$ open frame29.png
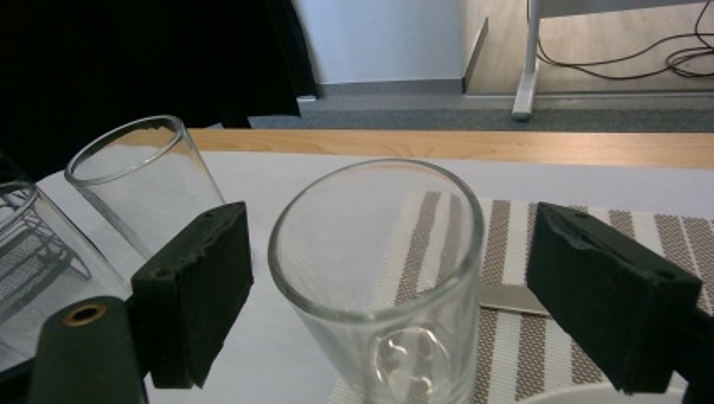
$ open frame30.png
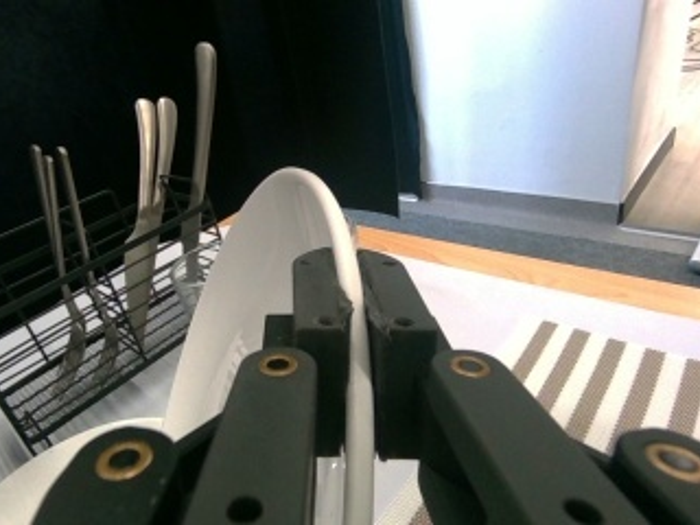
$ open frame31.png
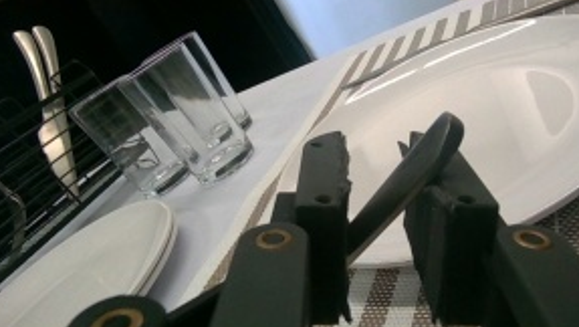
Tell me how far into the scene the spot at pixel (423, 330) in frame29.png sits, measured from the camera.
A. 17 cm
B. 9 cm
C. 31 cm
B.

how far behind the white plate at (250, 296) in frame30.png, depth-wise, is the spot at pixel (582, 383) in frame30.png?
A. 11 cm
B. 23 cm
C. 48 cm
A.

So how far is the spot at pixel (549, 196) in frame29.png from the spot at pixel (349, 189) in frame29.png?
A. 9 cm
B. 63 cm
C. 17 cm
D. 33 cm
C.

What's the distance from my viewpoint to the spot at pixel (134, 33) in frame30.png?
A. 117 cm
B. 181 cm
A.

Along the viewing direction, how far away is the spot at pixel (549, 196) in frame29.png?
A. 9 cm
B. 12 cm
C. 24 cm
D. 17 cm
C.

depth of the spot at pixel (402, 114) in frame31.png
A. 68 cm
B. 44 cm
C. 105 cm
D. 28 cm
D.

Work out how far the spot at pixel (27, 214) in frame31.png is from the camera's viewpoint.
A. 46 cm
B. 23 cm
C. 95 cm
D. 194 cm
A.

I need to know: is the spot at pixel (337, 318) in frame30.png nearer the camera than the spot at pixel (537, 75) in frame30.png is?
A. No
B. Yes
B.

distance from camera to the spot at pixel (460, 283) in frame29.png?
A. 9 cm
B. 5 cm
A.

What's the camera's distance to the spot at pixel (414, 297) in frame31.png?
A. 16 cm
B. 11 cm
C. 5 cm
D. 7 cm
A.

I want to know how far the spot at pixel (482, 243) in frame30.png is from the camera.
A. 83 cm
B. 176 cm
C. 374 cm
B.

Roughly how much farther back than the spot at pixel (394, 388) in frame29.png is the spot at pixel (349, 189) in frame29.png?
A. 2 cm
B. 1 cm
A.

